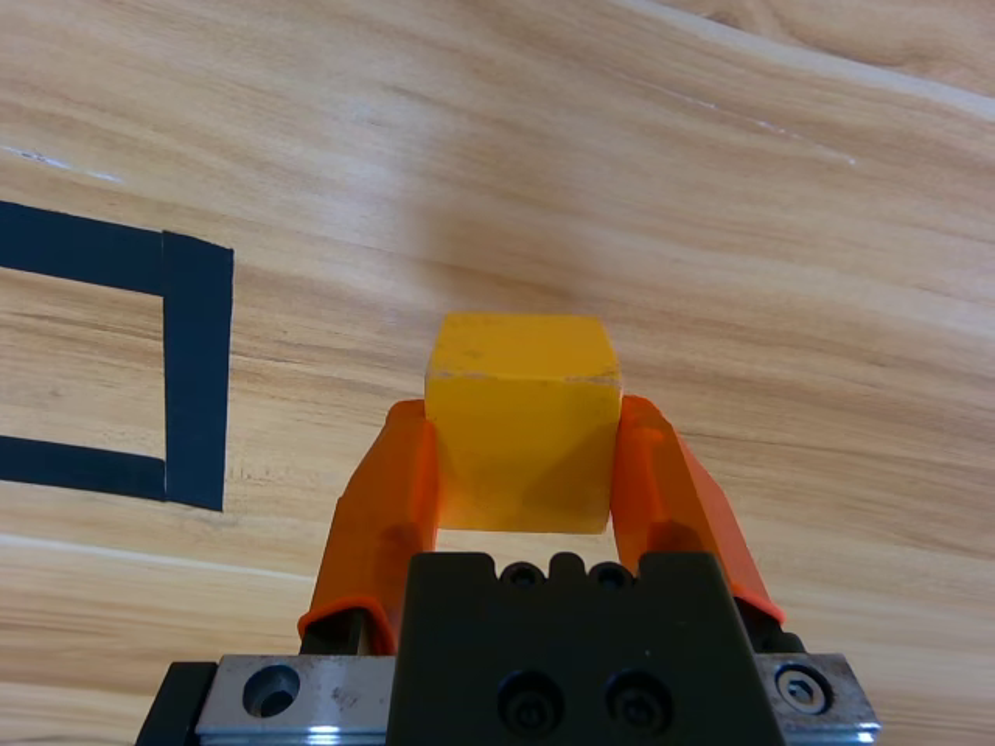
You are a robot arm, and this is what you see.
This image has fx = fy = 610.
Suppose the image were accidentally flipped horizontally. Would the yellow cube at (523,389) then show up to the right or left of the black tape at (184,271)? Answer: left
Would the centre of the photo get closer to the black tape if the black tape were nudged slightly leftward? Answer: no
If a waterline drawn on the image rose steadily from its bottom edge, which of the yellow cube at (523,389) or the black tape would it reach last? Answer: the black tape
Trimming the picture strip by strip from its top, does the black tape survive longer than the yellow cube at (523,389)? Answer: no
